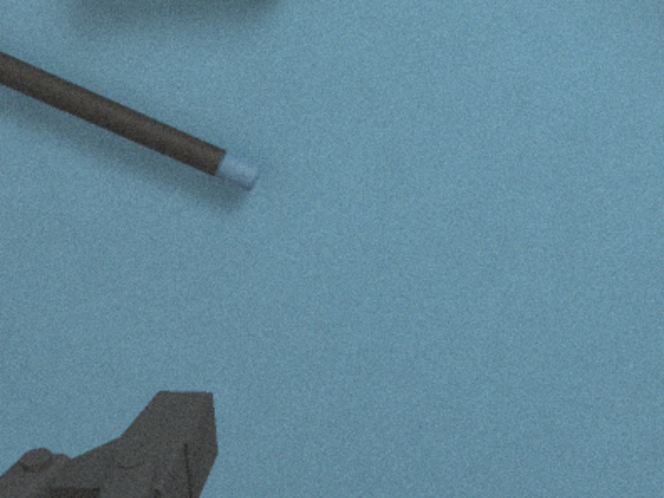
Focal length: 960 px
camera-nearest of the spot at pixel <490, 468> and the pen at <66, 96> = pen at <66, 96>
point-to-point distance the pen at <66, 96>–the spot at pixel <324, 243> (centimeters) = 9.7
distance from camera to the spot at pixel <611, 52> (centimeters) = 30.5
